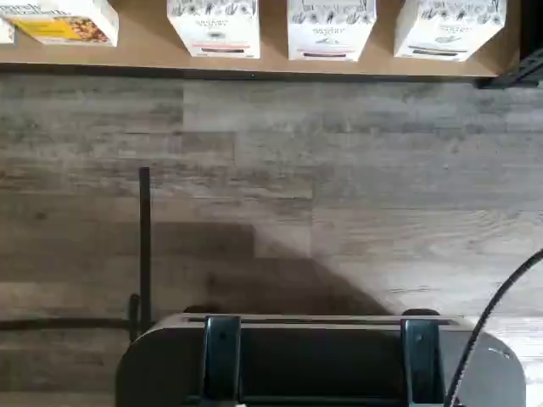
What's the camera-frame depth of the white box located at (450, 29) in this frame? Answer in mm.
729 mm

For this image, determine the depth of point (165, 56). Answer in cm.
88.9 cm

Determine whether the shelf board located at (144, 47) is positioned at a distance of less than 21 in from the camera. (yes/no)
no

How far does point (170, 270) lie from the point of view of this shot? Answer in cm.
96.3 cm

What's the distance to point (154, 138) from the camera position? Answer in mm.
963 mm

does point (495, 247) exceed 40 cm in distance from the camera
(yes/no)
yes

